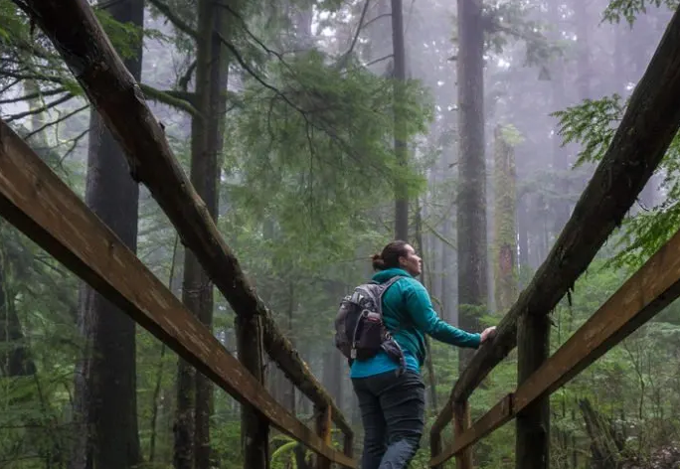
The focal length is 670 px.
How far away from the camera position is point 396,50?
13.0 metres

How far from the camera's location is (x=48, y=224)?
5.07 feet

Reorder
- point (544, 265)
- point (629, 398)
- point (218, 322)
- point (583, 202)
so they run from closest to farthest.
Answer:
point (583, 202) → point (544, 265) → point (629, 398) → point (218, 322)

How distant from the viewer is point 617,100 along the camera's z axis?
3.83 metres

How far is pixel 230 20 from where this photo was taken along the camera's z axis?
8038 mm

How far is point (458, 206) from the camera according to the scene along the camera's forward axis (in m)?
15.1

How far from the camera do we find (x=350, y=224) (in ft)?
36.7

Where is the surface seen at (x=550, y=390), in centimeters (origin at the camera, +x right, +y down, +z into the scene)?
(92, 69, 285)

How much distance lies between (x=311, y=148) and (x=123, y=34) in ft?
11.0

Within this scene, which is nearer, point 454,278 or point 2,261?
point 2,261

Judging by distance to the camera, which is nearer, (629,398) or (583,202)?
(583,202)

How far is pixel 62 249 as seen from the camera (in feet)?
5.31

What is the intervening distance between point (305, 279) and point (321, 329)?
283 cm

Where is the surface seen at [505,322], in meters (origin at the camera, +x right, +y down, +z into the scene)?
(0.99, 0.52, 3.92)

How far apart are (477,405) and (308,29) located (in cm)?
2226

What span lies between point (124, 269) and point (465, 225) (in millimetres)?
13196

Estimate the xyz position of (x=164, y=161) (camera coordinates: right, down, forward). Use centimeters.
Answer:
(-58, -24, 231)

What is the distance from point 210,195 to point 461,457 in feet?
11.4

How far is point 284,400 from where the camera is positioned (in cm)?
1743

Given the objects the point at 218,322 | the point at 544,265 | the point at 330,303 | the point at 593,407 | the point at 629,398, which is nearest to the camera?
the point at 544,265

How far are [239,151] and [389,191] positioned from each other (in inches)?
103

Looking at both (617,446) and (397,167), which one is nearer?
(617,446)

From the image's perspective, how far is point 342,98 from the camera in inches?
333
